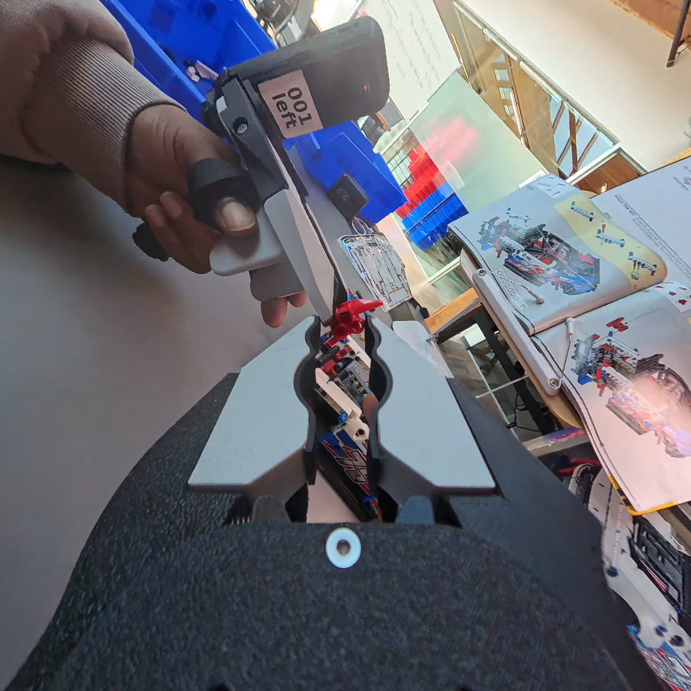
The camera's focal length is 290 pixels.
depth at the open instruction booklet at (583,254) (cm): 43.1
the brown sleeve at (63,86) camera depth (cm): 15.7
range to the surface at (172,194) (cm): 17.4
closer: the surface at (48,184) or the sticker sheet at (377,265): surface at (48,184)
